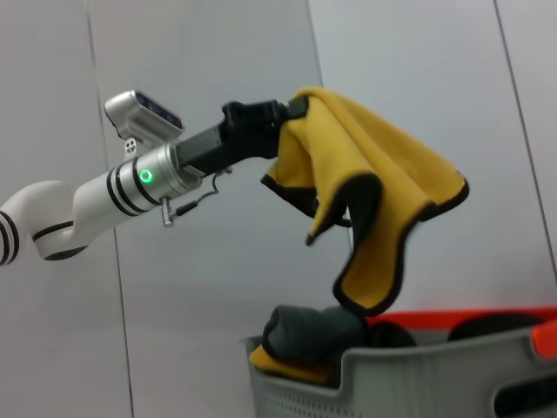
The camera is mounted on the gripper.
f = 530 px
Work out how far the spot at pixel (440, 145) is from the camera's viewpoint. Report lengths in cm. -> 70.2 centimeters.
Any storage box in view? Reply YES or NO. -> YES.
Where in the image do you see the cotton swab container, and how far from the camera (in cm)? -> No cotton swab container visible.
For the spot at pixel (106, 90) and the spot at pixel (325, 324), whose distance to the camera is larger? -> The spot at pixel (106, 90).
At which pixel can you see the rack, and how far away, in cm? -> Rack not found.
